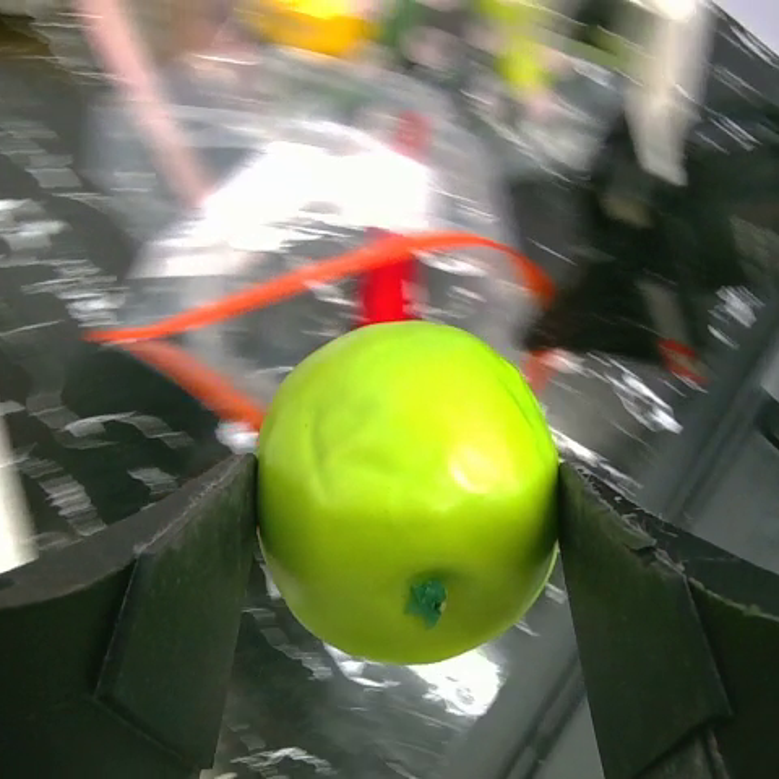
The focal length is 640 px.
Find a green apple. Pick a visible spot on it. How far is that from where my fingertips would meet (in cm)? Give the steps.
Where the fingertips would meet: pixel (409, 477), depth ≈ 14.9 cm
Green apple: pixel (409, 461), depth ≈ 12.3 cm
Forward = object depth - fingertip depth = 12.3 - 14.9 = -2.6 cm
Right of the fingertips ≈ 0.0 cm
Down from the fingertips ≈ -0.6 cm
Distance = √(forward² + right² + down²) = √((-2.6)² + 0.0² + (-0.6)²) = 2.7 cm
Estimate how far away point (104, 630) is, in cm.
7.6
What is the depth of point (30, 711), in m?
0.063
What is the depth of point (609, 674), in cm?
10.6
